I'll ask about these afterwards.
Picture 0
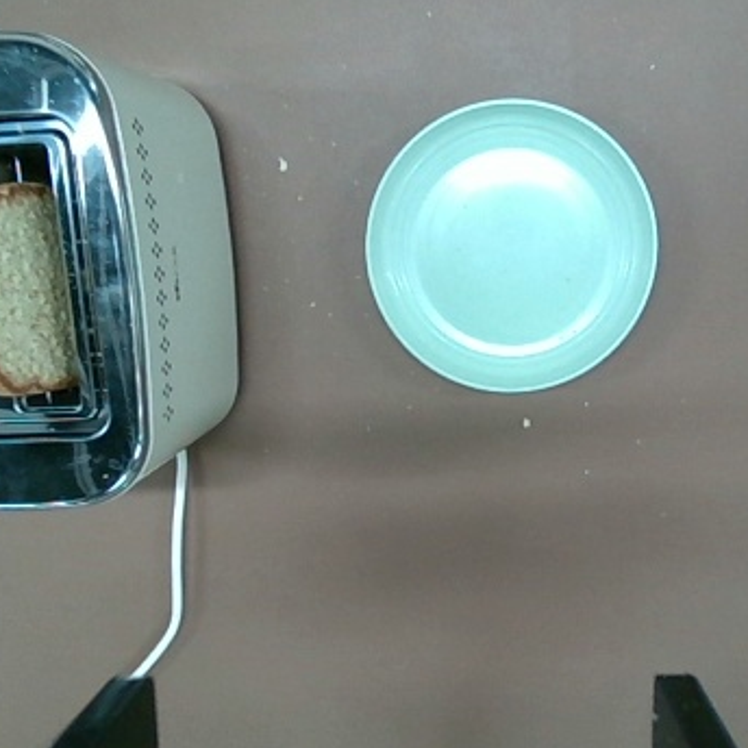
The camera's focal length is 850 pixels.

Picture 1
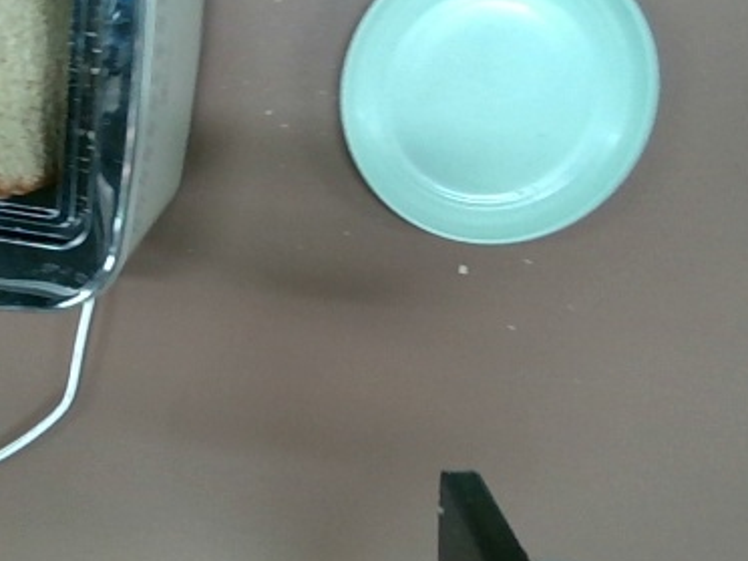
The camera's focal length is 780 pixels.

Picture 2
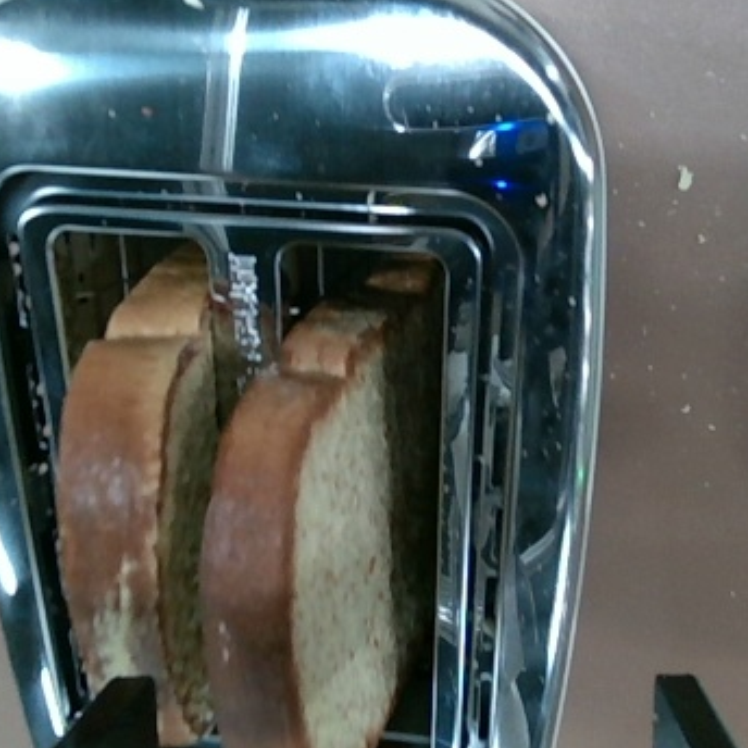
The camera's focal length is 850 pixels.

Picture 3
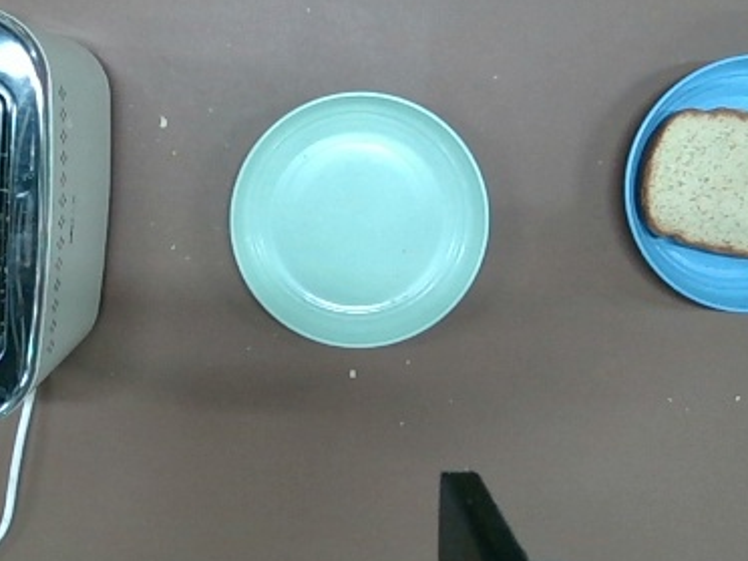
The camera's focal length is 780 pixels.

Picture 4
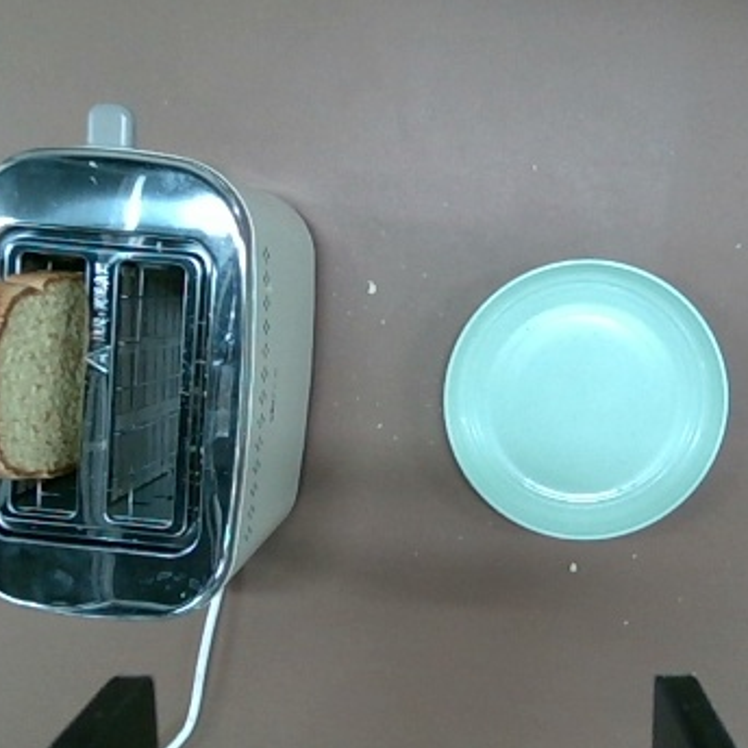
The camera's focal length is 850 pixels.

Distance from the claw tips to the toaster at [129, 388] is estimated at thirty-four centimetres.
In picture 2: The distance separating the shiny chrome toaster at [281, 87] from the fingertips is twelve centimetres.
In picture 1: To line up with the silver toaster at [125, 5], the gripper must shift left.
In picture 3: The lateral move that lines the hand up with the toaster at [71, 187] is eleven centimetres to the left.
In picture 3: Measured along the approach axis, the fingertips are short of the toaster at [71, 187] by thirty-four centimetres.
